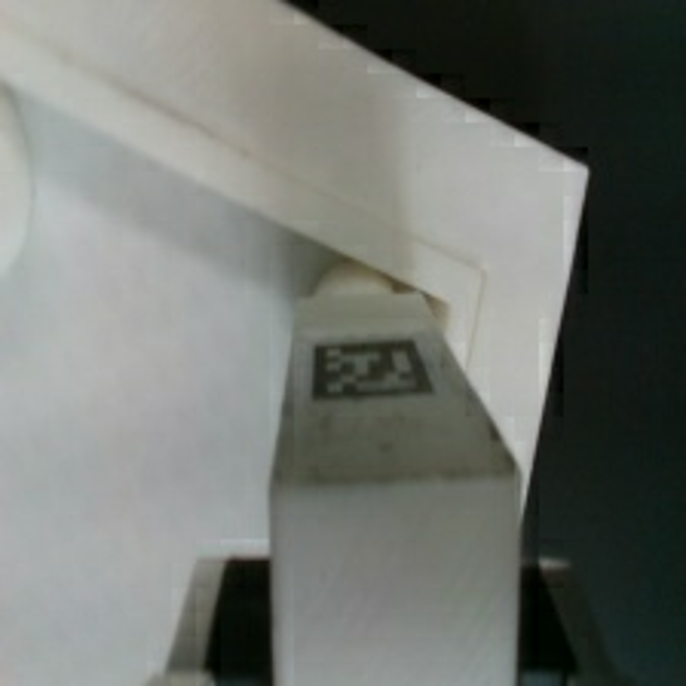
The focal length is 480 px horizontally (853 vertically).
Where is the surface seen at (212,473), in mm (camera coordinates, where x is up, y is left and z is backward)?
(-24, 43, -154)

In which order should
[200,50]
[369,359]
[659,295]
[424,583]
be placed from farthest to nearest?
[659,295], [200,50], [369,359], [424,583]

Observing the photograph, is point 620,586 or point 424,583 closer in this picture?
point 424,583

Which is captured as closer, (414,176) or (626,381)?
(414,176)

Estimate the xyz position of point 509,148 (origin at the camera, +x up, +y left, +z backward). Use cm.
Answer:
(2.6, -3.9, -11.7)

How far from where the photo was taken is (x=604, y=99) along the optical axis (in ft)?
0.467

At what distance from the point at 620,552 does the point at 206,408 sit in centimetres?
13.7

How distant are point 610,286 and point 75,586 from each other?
178 millimetres

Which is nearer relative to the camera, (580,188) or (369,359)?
(369,359)

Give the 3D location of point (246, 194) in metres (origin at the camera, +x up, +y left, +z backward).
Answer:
(0.019, 0.025, -0.117)

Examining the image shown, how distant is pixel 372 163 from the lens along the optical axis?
4.58 inches

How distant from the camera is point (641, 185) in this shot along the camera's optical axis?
0.478 ft

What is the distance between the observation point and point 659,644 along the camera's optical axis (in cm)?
16.5

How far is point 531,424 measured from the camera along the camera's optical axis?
0.125 m

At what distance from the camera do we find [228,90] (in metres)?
0.114

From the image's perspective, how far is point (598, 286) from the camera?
149 mm

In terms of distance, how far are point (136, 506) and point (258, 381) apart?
0.151ft

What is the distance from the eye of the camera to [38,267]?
14.5cm

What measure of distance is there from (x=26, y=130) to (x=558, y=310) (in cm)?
15.0

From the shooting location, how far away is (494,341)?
12.3cm

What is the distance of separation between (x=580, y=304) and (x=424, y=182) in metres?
0.064

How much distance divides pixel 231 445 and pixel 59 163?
68 millimetres

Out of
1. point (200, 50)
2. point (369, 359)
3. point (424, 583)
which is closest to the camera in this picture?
point (424, 583)
